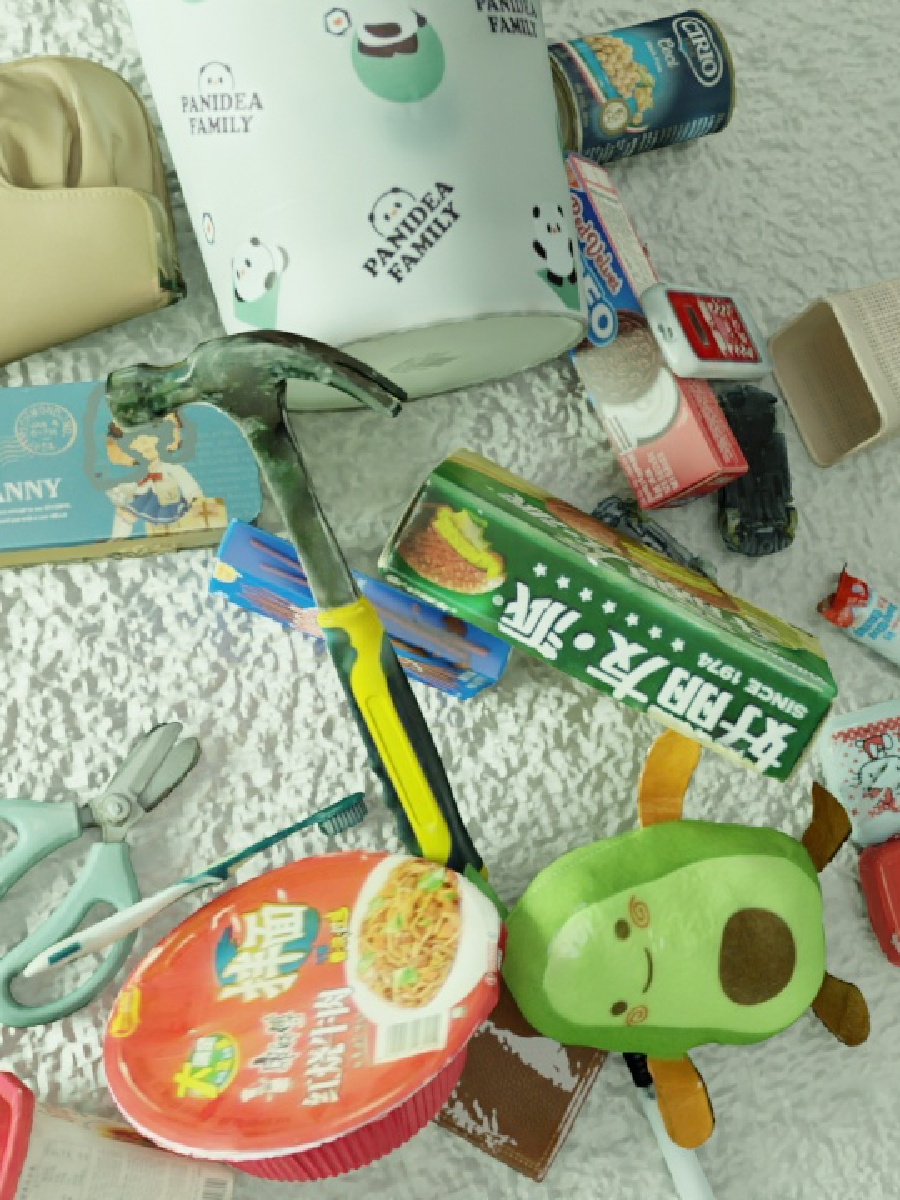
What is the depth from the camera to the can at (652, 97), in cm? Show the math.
Opposite edges: (559, 108), (733, 67)
Physical size across the line of sight ≈ 10.9 cm
Size in pixels = √((733 - 559)² + (108 - 67)²) = 179 px
Focal length ≈ 1530 px
Depth = focal length × physical size / size in pixels = 1530 × 10.9 / 179 = 93.2 cm
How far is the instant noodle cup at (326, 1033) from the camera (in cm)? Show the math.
Opposite edges: (113, 1003), (497, 1003)
Physical size across the line of sight ≈ 18.5 cm
Size in pixels = 497 - 113 = 384 px
Depth = focal length × physical size / size in pixels = 1530 × 18.5 / 384 = 73.7 cm
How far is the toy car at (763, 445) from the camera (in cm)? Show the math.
Opposite edges: (757, 386), (757, 556)
Physical size across the line of sight ≈ 10.4 cm
Size in pixels = 556 - 386 = 170 px
Depth = focal length × physical size / size in pixels = 1530 × 10.4 / 170 = 93.6 cm
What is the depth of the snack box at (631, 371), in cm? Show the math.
Opposite edges: (567, 156), (726, 484)
Physical size across the line of sight ≈ 21.3 cm
Size in pixels = √((726 - 567)² + (484 - 156)²) = 365 px
Depth = focal length × physical size / size in pixels = 1530 × 21.3 / 365 = 89.3 cm
